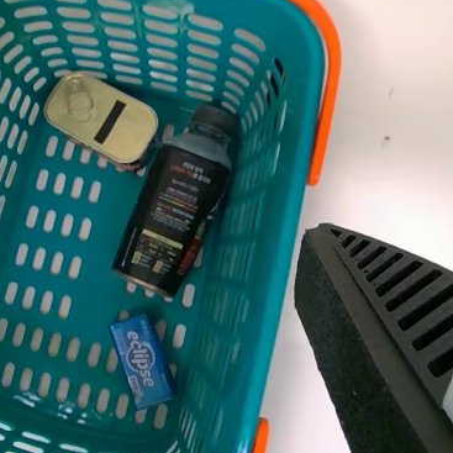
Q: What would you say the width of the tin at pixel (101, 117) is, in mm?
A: 58 mm
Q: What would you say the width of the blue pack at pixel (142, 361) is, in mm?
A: 36 mm
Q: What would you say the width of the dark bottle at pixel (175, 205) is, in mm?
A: 63 mm
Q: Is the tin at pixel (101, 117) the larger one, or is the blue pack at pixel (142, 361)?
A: the tin
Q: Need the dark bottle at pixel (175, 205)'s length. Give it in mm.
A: 165 mm
